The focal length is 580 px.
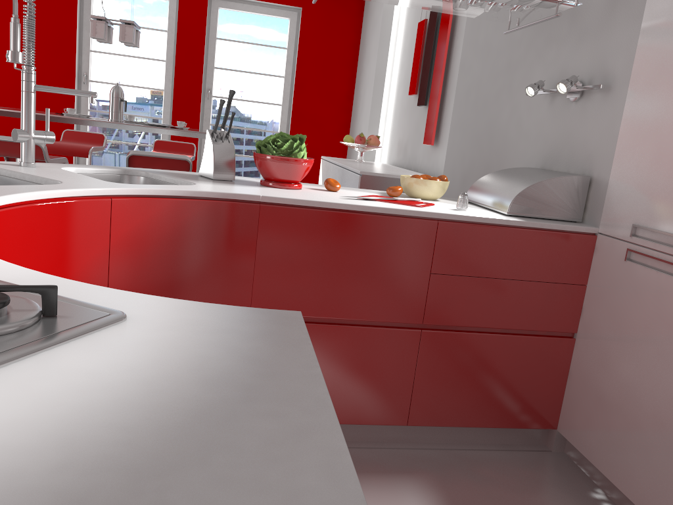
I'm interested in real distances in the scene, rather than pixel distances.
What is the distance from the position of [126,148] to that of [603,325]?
5.72 m

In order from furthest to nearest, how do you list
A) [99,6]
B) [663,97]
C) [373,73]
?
[99,6] → [373,73] → [663,97]

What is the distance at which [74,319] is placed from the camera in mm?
581

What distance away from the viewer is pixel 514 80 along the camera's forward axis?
2800 millimetres

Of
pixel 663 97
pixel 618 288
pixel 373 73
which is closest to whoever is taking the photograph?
pixel 663 97

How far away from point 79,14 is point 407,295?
5693 millimetres

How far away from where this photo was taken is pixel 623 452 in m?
1.86

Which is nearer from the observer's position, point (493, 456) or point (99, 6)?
point (493, 456)

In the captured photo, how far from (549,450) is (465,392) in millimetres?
453

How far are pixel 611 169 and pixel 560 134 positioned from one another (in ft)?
1.27

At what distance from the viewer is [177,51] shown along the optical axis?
246 inches

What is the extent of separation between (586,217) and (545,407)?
2.39ft

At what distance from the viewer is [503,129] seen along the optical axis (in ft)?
9.46

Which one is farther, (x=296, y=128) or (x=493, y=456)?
(x=296, y=128)

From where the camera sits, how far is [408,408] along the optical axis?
82.9 inches

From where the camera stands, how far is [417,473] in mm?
1990

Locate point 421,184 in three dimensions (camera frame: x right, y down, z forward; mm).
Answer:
(336, -269, 2304)

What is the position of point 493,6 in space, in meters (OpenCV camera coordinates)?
(0.58, -0.91, 2.16)

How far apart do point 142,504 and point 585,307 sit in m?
2.06

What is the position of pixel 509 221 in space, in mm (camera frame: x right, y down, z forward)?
(596, -106, 2015)

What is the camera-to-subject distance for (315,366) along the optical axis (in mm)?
550

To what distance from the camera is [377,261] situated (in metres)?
1.97
